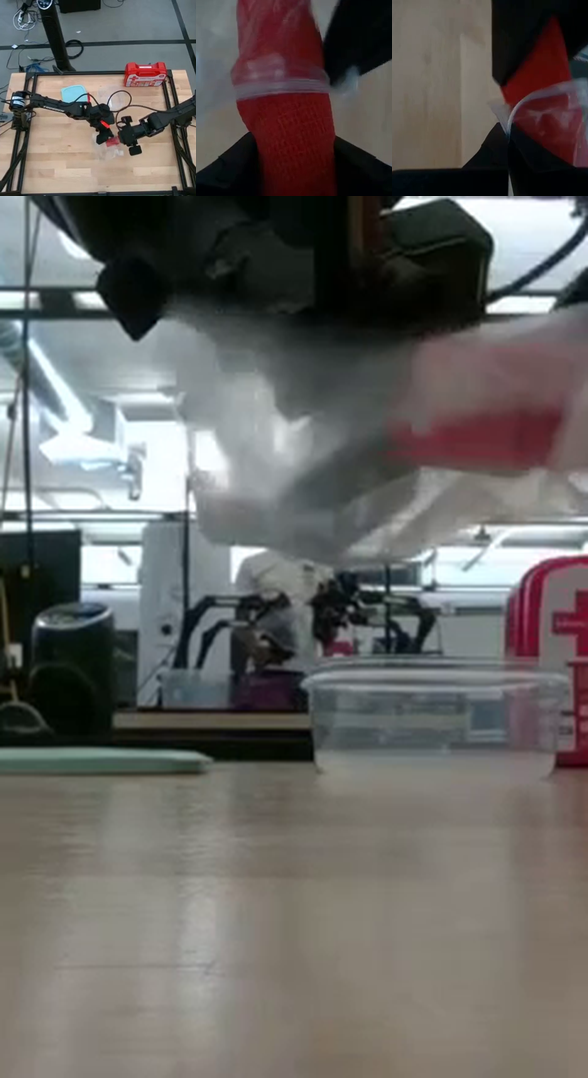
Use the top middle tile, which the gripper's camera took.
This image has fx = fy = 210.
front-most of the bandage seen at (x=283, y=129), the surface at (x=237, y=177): surface at (x=237, y=177)
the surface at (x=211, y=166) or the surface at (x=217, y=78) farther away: surface at (x=217, y=78)
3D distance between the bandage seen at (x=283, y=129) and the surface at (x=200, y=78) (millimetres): 175
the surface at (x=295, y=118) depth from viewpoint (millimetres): 87
